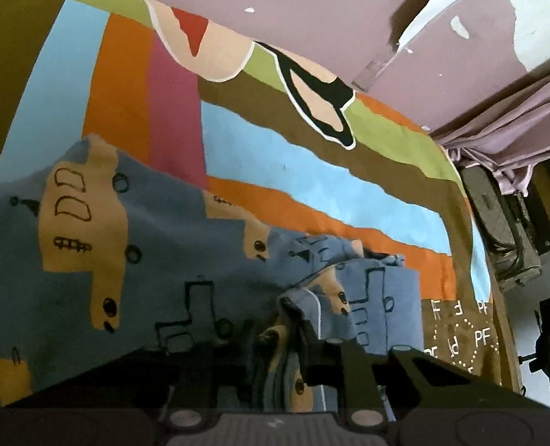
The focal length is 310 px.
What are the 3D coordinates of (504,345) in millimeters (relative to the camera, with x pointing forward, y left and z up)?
(471, -477, -239)

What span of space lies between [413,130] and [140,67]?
432 millimetres

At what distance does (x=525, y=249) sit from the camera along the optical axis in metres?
0.565

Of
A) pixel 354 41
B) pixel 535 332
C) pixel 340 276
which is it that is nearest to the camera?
pixel 340 276

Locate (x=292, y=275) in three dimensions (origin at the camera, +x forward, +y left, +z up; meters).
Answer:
(0.180, -0.011, -0.031)

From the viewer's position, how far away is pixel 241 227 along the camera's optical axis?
175mm

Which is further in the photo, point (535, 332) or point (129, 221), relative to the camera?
point (535, 332)

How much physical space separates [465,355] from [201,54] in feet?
1.565

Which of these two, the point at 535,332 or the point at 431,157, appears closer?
the point at 431,157

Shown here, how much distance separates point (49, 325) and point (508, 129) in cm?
77.7

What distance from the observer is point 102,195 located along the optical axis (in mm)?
123

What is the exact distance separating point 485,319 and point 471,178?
1.224 feet

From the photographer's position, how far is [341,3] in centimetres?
30.7

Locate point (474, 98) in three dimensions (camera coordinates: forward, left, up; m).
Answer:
(0.540, -0.436, 0.287)

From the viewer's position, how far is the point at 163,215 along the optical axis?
0.145m

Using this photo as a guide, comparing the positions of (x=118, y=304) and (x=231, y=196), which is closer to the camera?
(x=118, y=304)

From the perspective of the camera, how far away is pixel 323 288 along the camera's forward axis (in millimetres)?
167

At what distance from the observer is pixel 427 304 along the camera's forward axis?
0.313 metres

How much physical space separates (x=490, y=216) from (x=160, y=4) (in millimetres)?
710

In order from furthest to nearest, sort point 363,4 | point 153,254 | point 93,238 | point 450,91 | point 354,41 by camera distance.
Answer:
point 450,91 > point 354,41 > point 363,4 > point 153,254 > point 93,238

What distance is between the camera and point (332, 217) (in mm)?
253

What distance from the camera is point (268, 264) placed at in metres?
0.175

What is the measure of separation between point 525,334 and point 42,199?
6.399ft
